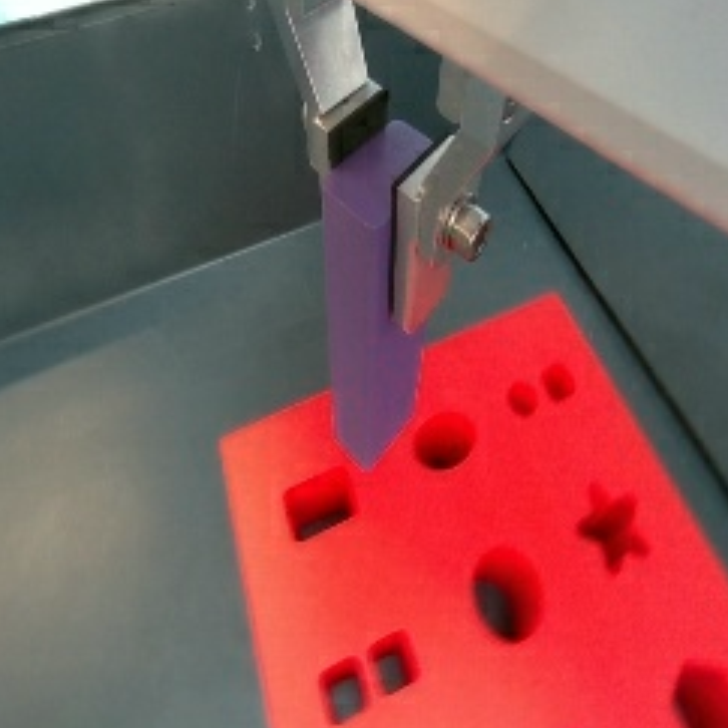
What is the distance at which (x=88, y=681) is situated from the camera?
10.15 inches

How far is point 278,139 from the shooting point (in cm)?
36.6

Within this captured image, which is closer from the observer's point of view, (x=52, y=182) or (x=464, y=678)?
(x=464, y=678)

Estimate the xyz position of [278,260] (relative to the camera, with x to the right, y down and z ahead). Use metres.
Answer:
(-0.072, -0.065, 0.392)

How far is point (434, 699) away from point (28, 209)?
13.67 inches

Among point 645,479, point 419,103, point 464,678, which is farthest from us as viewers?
point 419,103

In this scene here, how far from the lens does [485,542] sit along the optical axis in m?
0.243

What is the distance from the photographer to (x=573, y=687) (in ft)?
0.704

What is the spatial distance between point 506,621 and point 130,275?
331 millimetres

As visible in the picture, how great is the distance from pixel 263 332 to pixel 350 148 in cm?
24.5

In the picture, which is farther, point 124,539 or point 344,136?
point 124,539

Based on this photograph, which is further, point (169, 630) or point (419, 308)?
point (169, 630)

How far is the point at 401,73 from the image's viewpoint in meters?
0.374

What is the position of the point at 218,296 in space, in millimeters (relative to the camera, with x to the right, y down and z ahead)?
(-117, -41, 376)

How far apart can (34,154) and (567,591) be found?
0.380 metres

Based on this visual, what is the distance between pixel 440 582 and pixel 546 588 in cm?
5.2

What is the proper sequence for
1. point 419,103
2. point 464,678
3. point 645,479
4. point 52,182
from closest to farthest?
point 464,678 → point 645,479 → point 52,182 → point 419,103

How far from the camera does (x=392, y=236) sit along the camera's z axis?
0.125m

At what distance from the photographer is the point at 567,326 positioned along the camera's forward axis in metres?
0.302

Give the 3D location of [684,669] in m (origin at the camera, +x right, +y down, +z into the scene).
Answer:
(0.154, 0.110, 0.224)

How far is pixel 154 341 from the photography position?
357 millimetres

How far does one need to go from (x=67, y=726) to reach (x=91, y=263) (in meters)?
0.236

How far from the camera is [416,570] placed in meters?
0.236
